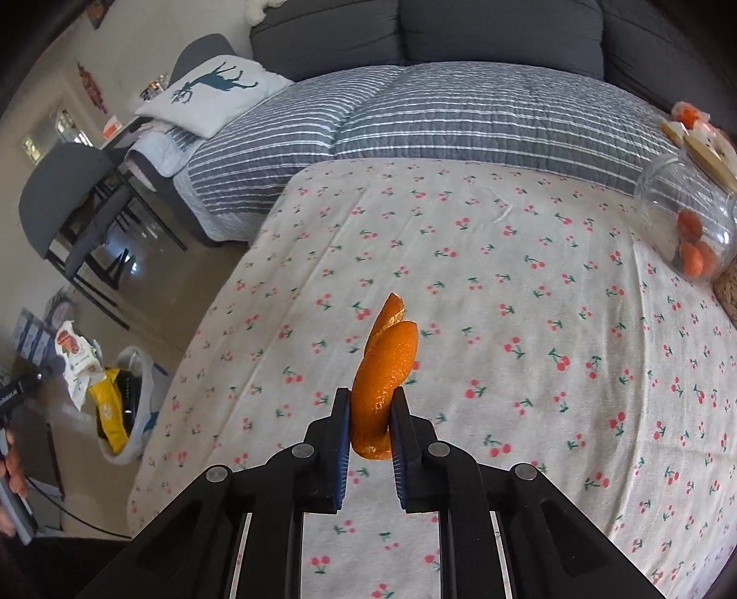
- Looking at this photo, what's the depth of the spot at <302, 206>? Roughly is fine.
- The spot at <302, 206> is at a depth of 332 mm.
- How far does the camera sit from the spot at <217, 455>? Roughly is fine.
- Measured from the camera, the spot at <217, 455> is 194 mm away.
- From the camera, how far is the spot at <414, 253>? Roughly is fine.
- The range from the camera to the spot at <414, 253> is 244 mm.
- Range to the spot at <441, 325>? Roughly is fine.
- In this image, the depth of the spot at <441, 325> is roughly 204 mm.
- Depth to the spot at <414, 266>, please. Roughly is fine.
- Seen from the camera, the spot at <414, 266> lies at a depth of 237 mm.
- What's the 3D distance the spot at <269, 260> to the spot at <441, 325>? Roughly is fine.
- The real-world distance between the spot at <269, 260> and the spot at <441, 325> is approximately 207 mm.
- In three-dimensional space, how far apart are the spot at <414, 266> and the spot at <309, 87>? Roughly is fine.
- Taking depth into account, the spot at <414, 266> and the spot at <309, 87> are 691 mm apart.
